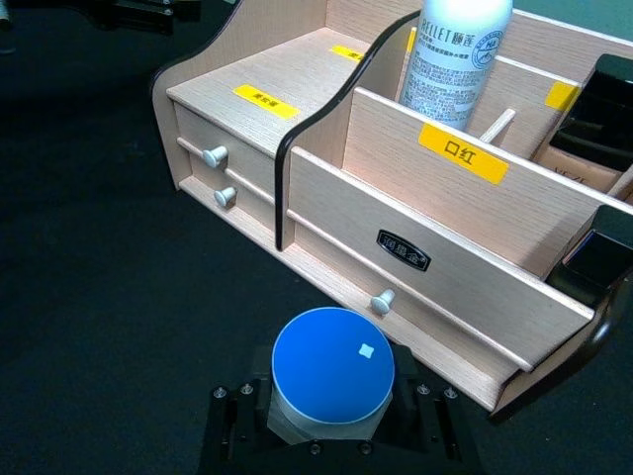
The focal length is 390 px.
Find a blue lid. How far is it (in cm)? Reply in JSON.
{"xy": [331, 360], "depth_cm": 15.0}
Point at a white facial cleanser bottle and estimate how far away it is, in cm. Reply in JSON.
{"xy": [461, 49], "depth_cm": 19.1}
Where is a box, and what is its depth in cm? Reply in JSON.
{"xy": [434, 227], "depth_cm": 17.8}
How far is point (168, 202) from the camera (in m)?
0.302
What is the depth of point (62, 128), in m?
0.359
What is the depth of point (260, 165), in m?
0.238
